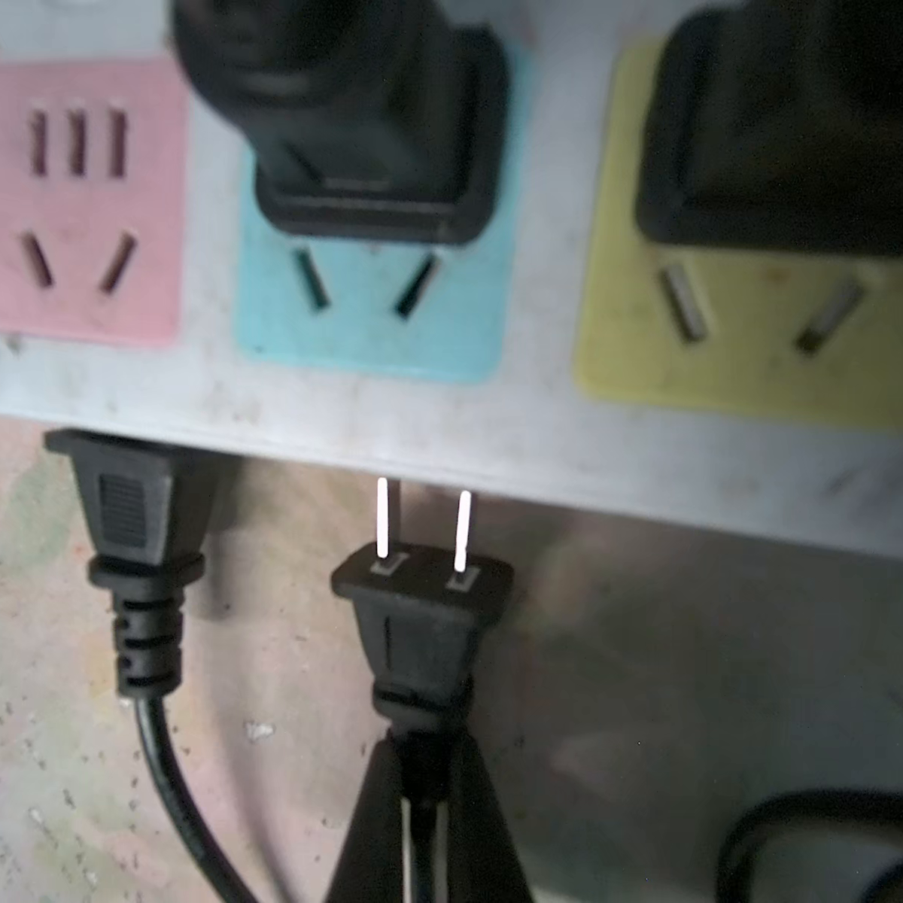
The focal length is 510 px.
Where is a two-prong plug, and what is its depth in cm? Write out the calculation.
Position in the image: (428, 594)
Edge pixels: (331, 576), (484, 629)
Span in pixels = √((484 - 331)² + (629 - 576)²) = 162 px
Actual span ≈ 2.5 cm
Depth = focal length · actual span / span in pixels = 510 · 2.5 / 162 = 7.9 cm
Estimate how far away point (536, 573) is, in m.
0.09
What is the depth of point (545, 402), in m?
0.06
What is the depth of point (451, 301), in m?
0.06
